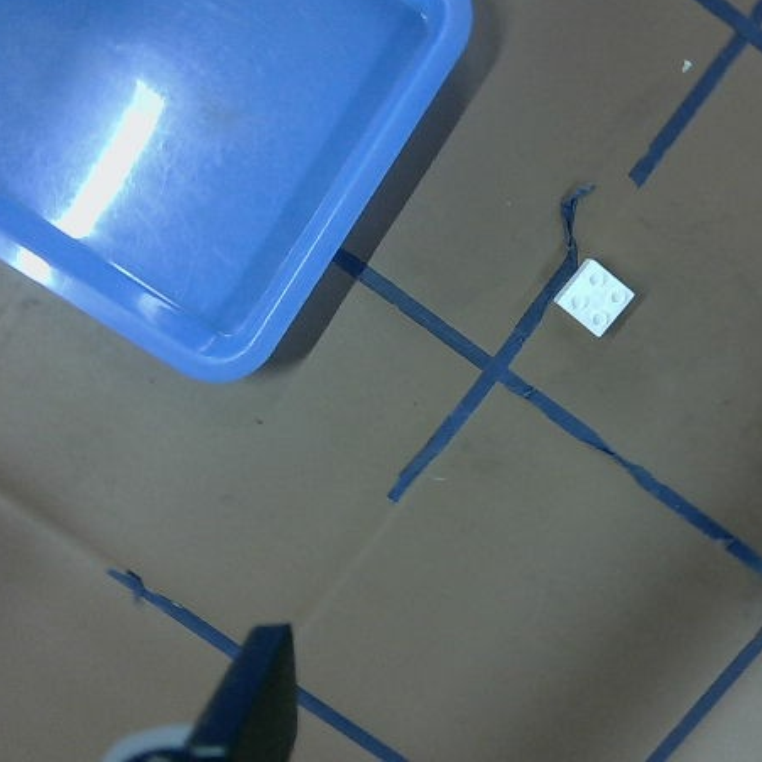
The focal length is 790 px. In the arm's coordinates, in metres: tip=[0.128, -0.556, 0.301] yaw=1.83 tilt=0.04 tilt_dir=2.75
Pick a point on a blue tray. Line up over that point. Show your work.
Blue tray: at (166, 129)
Spot straight below the gripper: (481, 412)
Offset right in the picture ≈ -0.175 m
Offset up in the picture ≈ 0.168 m
Picture right, in the arm's axes = (cos(yaw), sin(yaw)) = (cos(1.83), sin(1.83)) = (-0.256, 0.967)
Picture up, in the arm's axes = (-sin(yaw), cos(yaw)) = (-0.967, -0.256)
Move = offset right × picture right + offset up × picture up = -0.175 × (-0.256, 0.967) + 0.168 × (-0.967, -0.256) = (-0.118, -0.212) m
New position = tip + move = (0.128, -0.556) + (-0.118, -0.212) = (0.010, -0.768) m
Distance to move = √((-0.118)² + (-0.212)²) = 0.243 m
Lined up before moving (within 0.02 m)? 0.243 ≥ 0.02, so no
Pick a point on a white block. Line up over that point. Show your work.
White block: at (593, 296)
Spot straight below the gripper: (481, 412)
Offset right in the picture ≈ 0.064 m
Offset up in the picture ≈ 0.068 m
Picture right, in the arm's axes = (cos(yaw), sin(yaw)) = (cos(1.83), sin(1.83)) = (-0.256, 0.967)
Picture up, in the arm's axes = (-sin(yaw), cos(yaw)) = (-0.967, -0.256)
Move = offset right × picture right + offset up × picture up = 0.064 × (-0.256, 0.967) + 0.068 × (-0.967, -0.256) = (-0.082, 0.044) m
New position = tip + move = (0.128, -0.556) + (-0.082, 0.044) = (0.046, -0.512) m
Distance to move = √((-0.082)² + 0.044²) = 0.093 m
Lined up before moving (within 0.02 m)? 0.093 ≥ 0.02, so no
